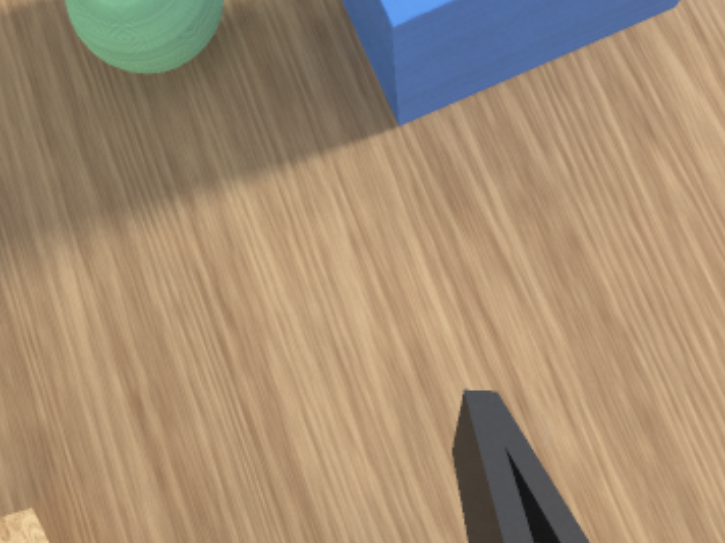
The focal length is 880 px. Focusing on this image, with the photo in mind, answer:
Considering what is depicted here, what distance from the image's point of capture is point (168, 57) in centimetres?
22.3

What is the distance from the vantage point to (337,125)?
0.243 metres

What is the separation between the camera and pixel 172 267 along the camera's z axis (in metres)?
0.240

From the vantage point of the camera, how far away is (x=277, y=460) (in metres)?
0.232

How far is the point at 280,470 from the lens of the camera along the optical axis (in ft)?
0.759

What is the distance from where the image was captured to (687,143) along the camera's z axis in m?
0.236
